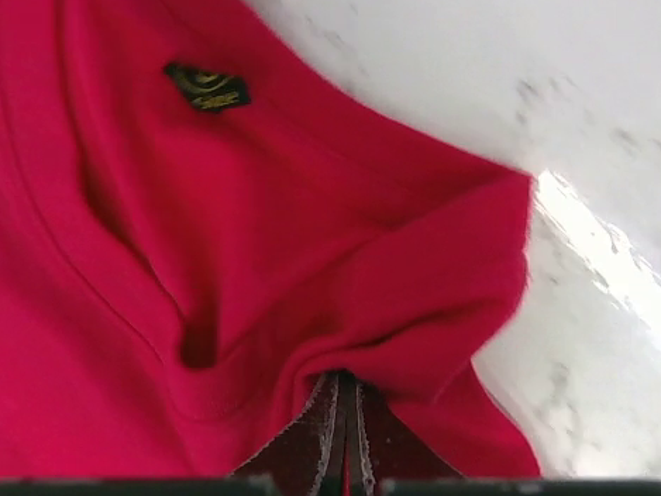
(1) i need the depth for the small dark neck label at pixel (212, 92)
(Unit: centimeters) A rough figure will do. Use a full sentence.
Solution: The small dark neck label at pixel (212, 92) lies at roughly 14 centimeters from the camera.
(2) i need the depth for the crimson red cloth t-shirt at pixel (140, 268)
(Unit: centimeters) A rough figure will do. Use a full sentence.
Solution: The crimson red cloth t-shirt at pixel (140, 268) lies at roughly 15 centimeters from the camera.
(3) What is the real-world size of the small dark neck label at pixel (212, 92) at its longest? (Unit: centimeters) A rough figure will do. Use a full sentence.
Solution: In the real world, the longest dimension of the small dark neck label at pixel (212, 92) is about 2 centimeters.
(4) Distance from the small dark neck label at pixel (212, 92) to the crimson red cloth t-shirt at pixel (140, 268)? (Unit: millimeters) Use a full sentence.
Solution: Going straight from the crimson red cloth t-shirt at pixel (140, 268) to the small dark neck label at pixel (212, 92) covers 52 millimeters.
